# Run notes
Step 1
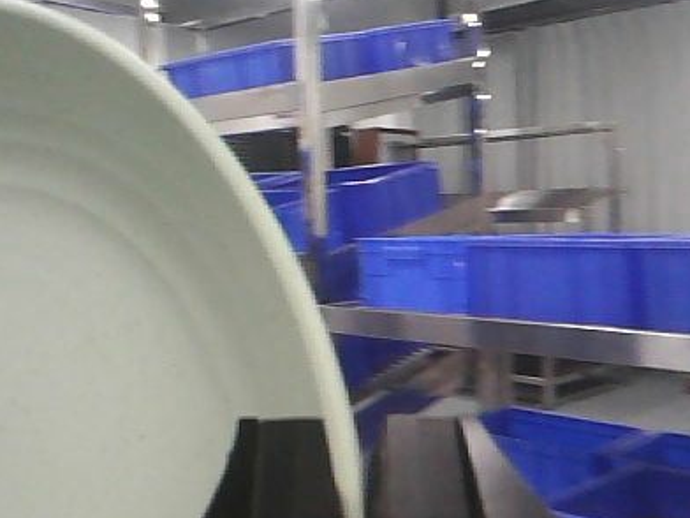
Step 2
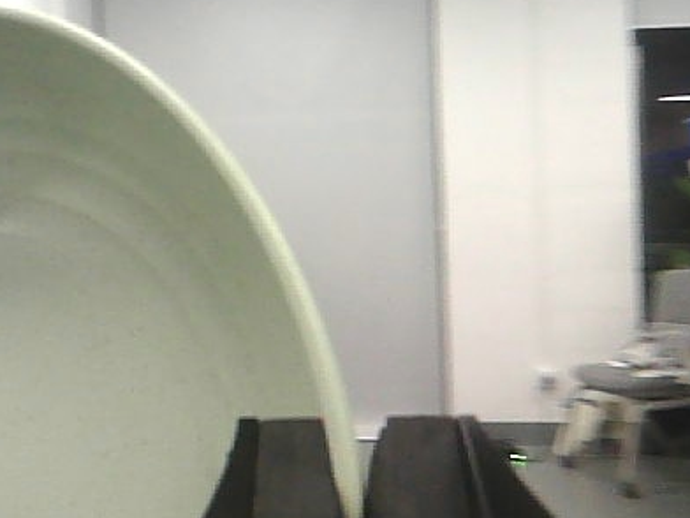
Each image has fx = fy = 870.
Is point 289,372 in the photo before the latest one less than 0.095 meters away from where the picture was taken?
No.

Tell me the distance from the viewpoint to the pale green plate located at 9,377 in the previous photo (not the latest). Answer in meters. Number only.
0.179

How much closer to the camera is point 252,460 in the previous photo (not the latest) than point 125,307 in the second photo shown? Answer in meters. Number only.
0.065

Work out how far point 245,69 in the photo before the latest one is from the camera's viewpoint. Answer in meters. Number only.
2.286

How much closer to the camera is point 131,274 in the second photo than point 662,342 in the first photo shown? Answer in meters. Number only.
1.246

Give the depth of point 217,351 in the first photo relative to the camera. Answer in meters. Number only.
0.156

